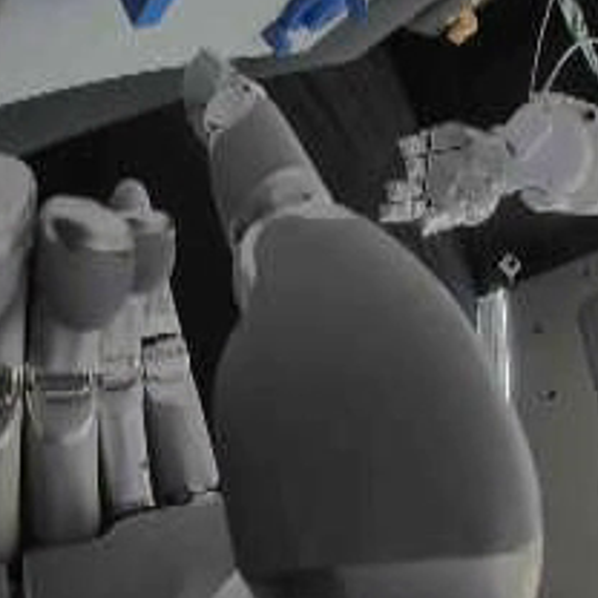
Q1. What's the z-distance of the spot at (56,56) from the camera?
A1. The distance from the camera to the spot at (56,56) is 133 mm.

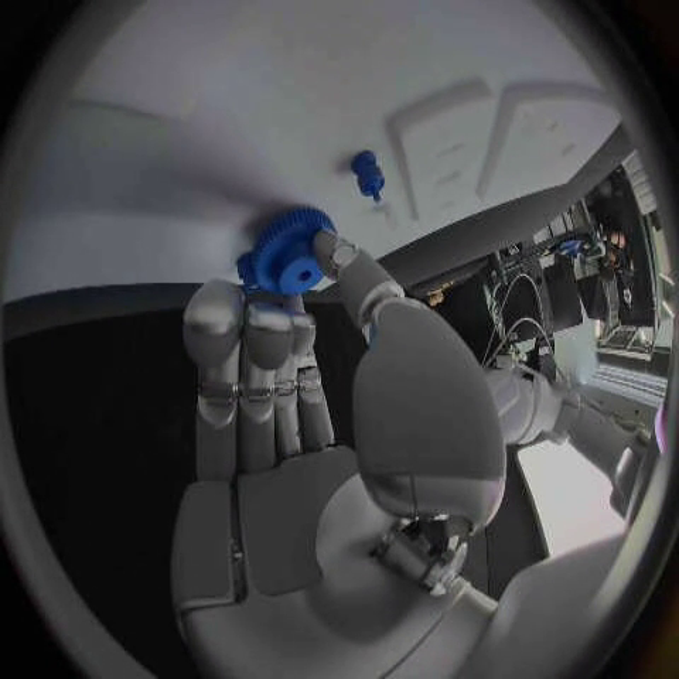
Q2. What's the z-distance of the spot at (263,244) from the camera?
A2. The distance from the camera to the spot at (263,244) is 107 mm.

